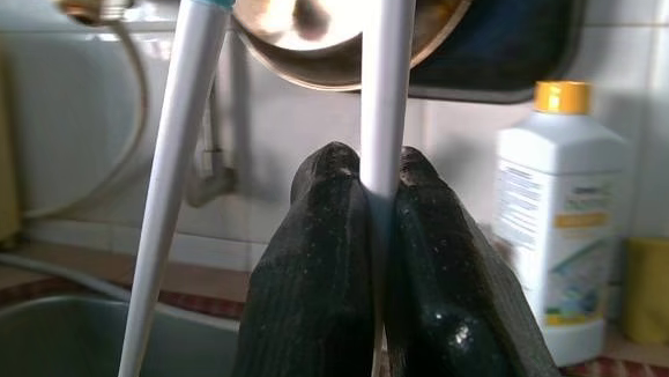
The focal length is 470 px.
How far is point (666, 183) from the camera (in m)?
0.406
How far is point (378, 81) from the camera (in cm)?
7.6
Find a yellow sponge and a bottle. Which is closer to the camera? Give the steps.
Yellow sponge: pixel (661, 266), depth ≈ 38.8 cm
Bottle: pixel (560, 161), depth ≈ 33.4 cm
Compare the depths: 33.4 < 38.8
Closer to the camera: bottle
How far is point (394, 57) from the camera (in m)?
0.076
